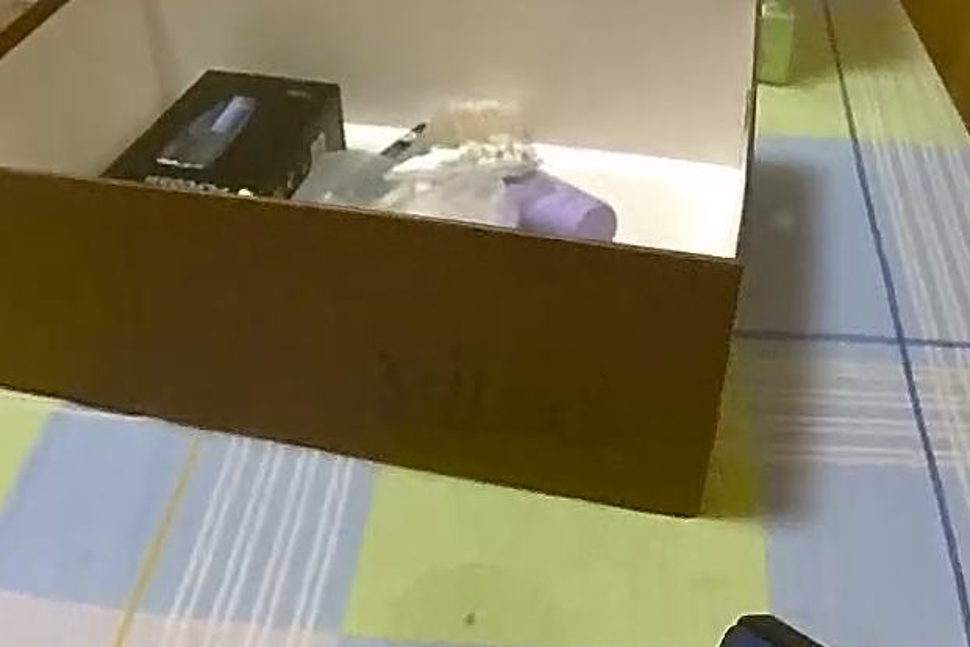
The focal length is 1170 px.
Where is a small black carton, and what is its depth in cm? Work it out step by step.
Location: (225, 155)
Opposite edges: (151, 123), (344, 145)
Apparent span = sqrt((344 - 151)^2 + (145 - 123)^2) = 194 px
True span ≈ 10.0 cm
Depth = focal length * true span / apparent span = 1170 * 10.0 / 194 = 60.3 cm
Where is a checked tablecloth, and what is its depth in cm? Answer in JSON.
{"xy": [58, 546], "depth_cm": 43.4}
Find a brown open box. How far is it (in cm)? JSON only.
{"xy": [324, 358], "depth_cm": 42.6}
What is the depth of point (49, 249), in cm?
43.9
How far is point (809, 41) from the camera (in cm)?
69.7
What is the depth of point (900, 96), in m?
0.64
